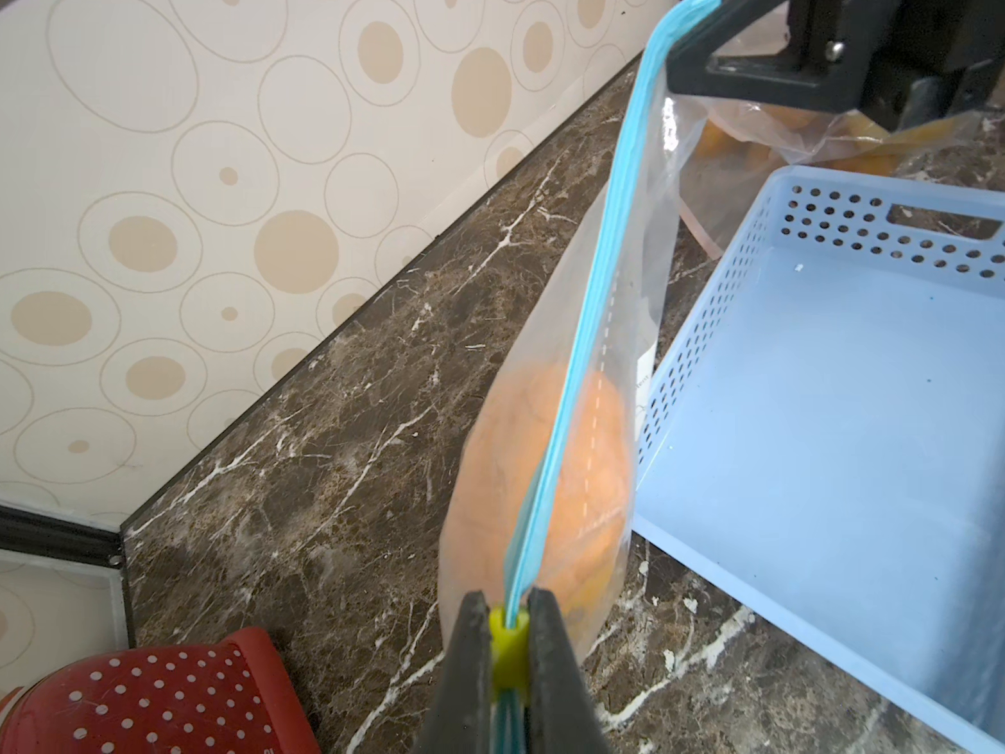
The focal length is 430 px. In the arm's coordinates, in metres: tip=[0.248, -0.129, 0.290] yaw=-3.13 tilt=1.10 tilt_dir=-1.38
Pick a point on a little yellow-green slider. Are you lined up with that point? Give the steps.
Little yellow-green slider: pixel (506, 649)
Spot straight below the gripper: (508, 611)
Gap right in the picture: about 0.004 m
Gap up in the picture: about -0.008 m
Picture right, in the arm's axes = (cos(yaw), sin(yaw)) = (cos(-3.13), sin(-3.13)) = (-1.000, -0.012)
Picture up, in the arm's axes = (-sin(yaw), cos(yaw)) = (0.012, -1.000)
Move = gap right * picture right + gap up * picture up = 0.004 * (-1.000, -0.012) + (-0.008) * (0.012, -1.000) = (-0.004, 0.008) m
Goal = tip + move = (0.248, -0.129) + (-0.004, 0.008) = (0.244, -0.121) m
Distance to move = sqrt((-0.004)^2 + 0.008^2) = 0.009 m
Lined up (within 0.02 m)? 0.009 < 0.02, so yes
